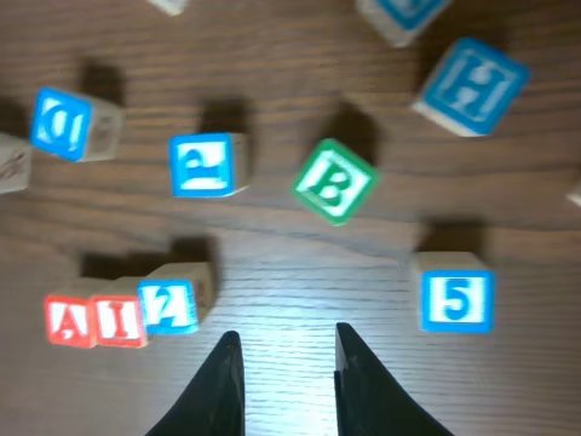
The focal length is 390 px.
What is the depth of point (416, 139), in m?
0.20
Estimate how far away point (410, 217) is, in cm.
20.4
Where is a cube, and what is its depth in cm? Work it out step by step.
Position in the image: (78, 120)
Opposite edges: (68, 160), (84, 95)
Size in pixels = √((84 - 68)² + (160 - 95)²) = 67 px
Actual size ≈ 3.4 cm
Depth = focal length × actual size / size in pixels = 390 × 3.4 / 67 = 19.8 cm
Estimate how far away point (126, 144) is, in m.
0.23
